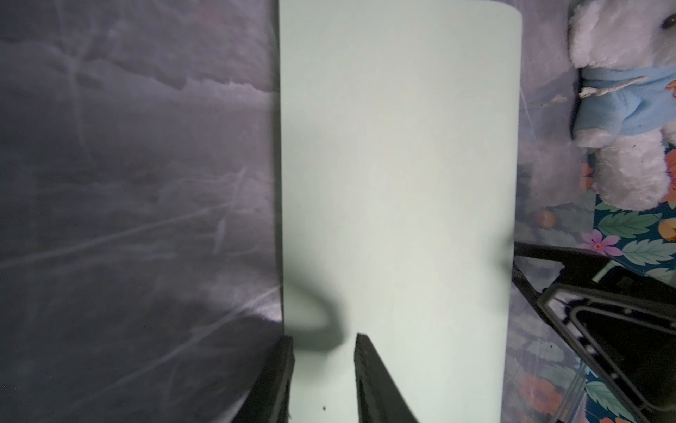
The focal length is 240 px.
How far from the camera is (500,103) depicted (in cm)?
14.7

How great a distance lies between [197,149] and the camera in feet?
0.22

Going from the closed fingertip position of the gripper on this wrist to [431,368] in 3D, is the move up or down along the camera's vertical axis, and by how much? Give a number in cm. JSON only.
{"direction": "down", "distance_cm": 3.2}

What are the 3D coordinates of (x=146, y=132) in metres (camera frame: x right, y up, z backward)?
(-0.047, 0.020, -0.061)

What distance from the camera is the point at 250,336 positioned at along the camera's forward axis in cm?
7.8

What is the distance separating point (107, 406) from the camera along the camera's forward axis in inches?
2.39

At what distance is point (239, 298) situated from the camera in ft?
0.25

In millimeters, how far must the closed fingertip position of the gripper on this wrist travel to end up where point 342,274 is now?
27

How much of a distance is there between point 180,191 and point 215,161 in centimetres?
1.2

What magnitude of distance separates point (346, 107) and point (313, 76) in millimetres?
16

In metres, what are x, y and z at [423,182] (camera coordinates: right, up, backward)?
(0.047, 0.014, -0.116)

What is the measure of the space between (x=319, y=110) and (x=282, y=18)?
28 millimetres

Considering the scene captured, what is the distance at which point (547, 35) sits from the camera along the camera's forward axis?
0.645 feet

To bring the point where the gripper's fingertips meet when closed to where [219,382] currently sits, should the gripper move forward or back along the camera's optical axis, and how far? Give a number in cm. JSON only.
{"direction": "back", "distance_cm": 2.1}

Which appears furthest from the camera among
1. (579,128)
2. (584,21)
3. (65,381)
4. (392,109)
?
(579,128)

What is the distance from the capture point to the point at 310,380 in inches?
3.60

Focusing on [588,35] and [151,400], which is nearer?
[151,400]

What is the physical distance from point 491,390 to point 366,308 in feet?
0.51

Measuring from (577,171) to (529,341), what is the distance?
0.21m

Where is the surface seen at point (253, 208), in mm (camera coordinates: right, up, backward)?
(-24, 1, -76)

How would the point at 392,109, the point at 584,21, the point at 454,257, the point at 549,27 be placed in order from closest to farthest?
the point at 392,109 → the point at 454,257 → the point at 549,27 → the point at 584,21

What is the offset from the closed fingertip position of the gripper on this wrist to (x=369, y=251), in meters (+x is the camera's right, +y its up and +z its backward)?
(0.018, 0.035, -0.007)

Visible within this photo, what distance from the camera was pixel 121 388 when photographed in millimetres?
62

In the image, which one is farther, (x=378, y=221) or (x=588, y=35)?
(x=588, y=35)

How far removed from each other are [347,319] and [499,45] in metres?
0.17

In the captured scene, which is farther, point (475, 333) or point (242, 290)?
point (475, 333)

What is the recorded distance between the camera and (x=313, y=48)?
0.08 meters
